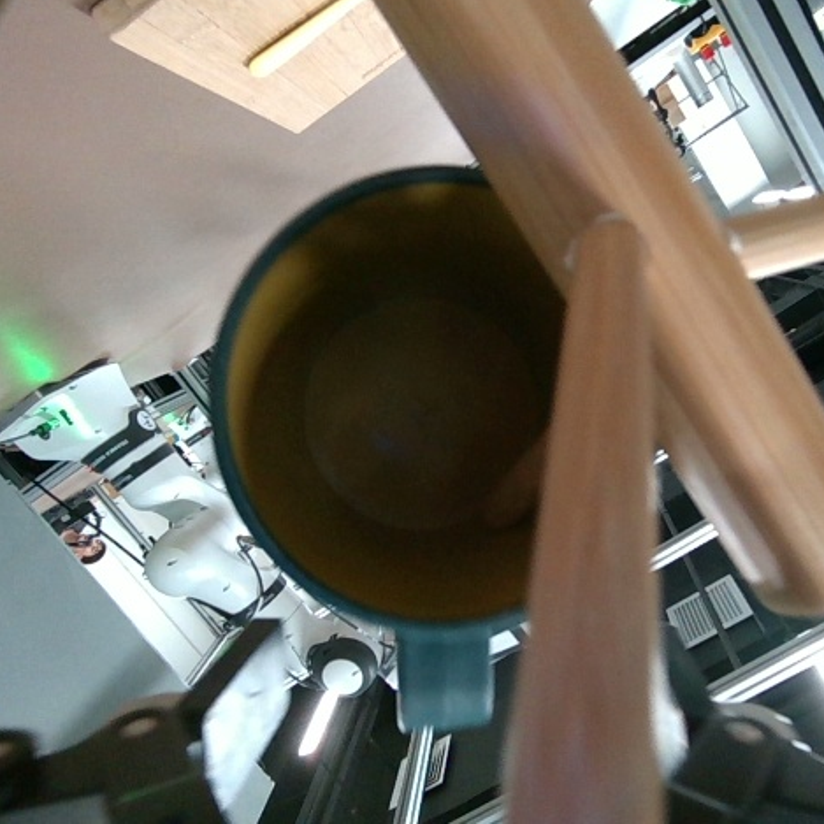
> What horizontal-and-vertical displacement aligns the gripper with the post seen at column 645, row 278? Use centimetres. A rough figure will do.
Right: 3 cm and up: 9 cm
